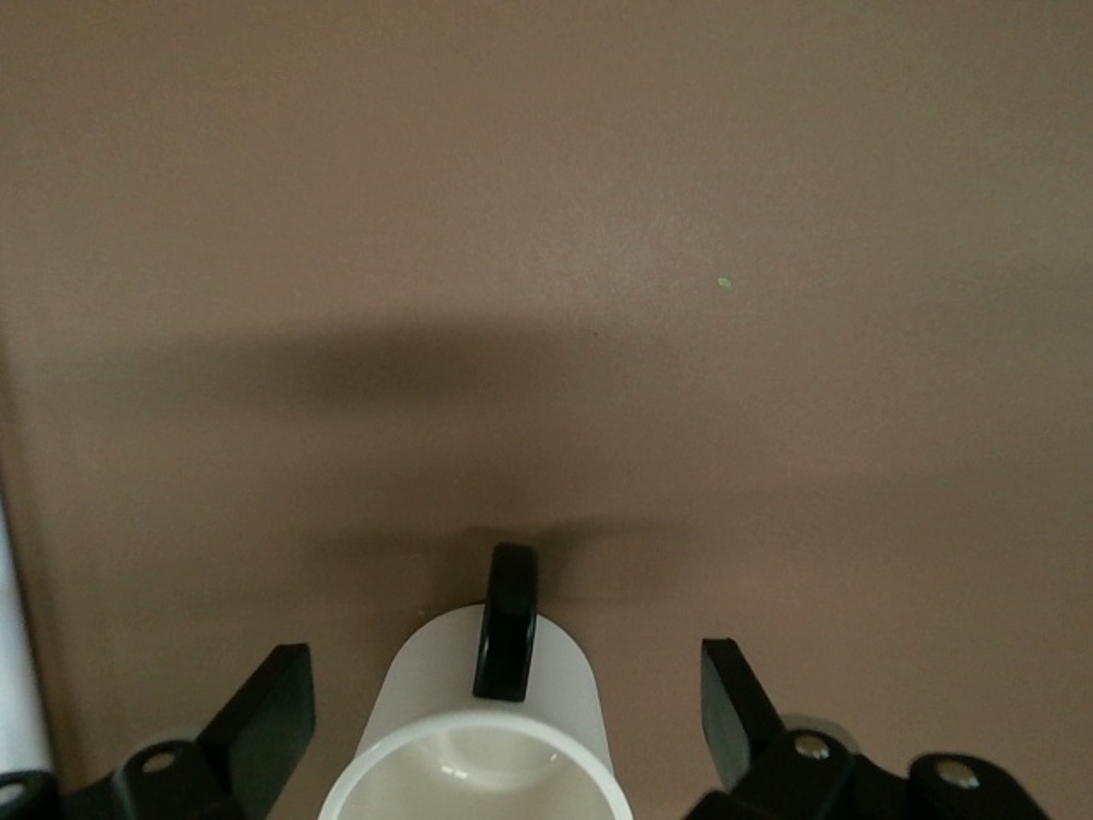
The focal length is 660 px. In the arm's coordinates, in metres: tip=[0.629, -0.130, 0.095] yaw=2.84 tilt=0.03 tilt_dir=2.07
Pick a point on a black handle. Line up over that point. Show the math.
Black handle: at (506, 641)
Going straight down, the gripper lands at: (513, 571)
Gap right in the picture ~ -0.001 m
Gap up in the picture ~ -0.016 m
Picture right, in the arm's axes = (cos(yaw), sin(yaw)) = (cos(2.84), sin(2.84)) = (-0.955, 0.297)
Picture up, in the arm's axes = (-sin(yaw), cos(yaw)) = (-0.297, -0.955)
Move = gap right * picture right + gap up * picture up = -0.001 * (-0.955, 0.297) + (-0.016) * (-0.297, -0.955) = (0.006, 0.015) m
Target = tip + move = (0.629, -0.130) + (0.006, 0.015) = (0.635, -0.115) m
Distance to move = sqrt(0.006**2 + 0.015**2) = 0.016 m
Lined up to begin with (within 0.02 m)? 0.016 < 0.02, so yes
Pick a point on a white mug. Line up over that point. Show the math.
White mug: at (446, 752)
Going straight down, the gripper lands at: (513, 571)
Gap right in the picture ~ -0.030 m
Gap up in the picture ~ -0.094 m
Picture right, in the arm's axes = (cos(yaw), sin(yaw)) = (cos(2.84), sin(2.84)) = (-0.955, 0.297)
Picture up, in the arm's axes = (-sin(yaw), cos(yaw)) = (-0.297, -0.955)
Move = gap right * picture right + gap up * picture up = -0.030 * (-0.955, 0.297) + (-0.094) * (-0.297, -0.955) = (0.057, 0.081) m
Target = tip + move = (0.629, -0.130) + (0.057, 0.081) = (0.686, -0.049) m
Distance to move = sqrt(0.057**2 + 0.081**2) = 0.099 m
Lined up to begin with (within 0.02 m)? 0.099 >= 0.02, so no
